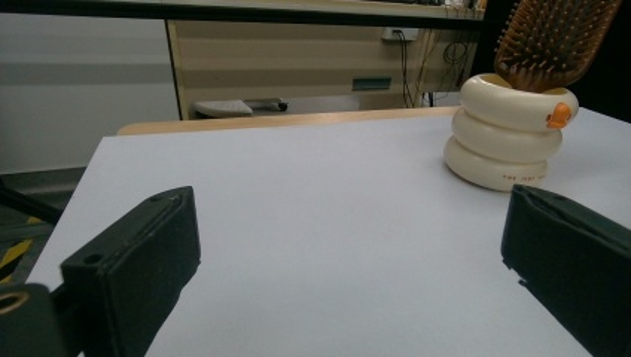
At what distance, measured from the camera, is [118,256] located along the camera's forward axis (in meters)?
0.061

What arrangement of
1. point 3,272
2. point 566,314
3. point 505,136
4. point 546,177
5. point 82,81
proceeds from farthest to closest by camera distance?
point 82,81
point 3,272
point 546,177
point 505,136
point 566,314

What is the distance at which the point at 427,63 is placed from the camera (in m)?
1.669

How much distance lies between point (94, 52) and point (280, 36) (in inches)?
27.48

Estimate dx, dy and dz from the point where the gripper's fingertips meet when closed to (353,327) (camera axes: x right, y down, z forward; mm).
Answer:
(12, 78, 71)

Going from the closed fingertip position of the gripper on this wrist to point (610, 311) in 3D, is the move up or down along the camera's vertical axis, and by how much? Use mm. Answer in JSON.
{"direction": "down", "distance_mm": 18}

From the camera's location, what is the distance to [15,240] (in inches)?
42.98

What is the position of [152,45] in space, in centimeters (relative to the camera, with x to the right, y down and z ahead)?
(-61.5, -50.2, 120.6)

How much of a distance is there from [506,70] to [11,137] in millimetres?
1585

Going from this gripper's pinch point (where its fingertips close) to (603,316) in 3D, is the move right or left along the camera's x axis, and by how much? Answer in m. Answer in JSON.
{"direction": "right", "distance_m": 0.047}

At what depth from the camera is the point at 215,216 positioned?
263 millimetres

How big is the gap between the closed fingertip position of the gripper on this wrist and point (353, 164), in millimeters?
246

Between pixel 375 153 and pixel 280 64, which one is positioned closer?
pixel 375 153

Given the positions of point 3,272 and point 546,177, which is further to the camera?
point 3,272

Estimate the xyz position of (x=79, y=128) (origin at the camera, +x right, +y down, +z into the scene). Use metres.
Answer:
(-0.927, -0.196, 1.256)

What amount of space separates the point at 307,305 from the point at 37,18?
139.3 cm

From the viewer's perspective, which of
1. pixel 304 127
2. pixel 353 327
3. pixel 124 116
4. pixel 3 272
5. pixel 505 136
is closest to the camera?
pixel 353 327

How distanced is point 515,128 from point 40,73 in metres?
1.460

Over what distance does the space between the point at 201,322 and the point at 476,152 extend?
283 mm

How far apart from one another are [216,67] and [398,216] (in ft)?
4.201

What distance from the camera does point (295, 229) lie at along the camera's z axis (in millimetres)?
255

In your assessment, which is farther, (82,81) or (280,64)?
(280,64)

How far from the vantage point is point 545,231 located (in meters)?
0.075

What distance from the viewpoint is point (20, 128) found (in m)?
1.188

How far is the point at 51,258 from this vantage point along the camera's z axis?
0.703 feet

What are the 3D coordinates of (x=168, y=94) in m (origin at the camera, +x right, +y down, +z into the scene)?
(-0.599, -0.343, 1.310)

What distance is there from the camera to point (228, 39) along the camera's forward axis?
4.291 ft
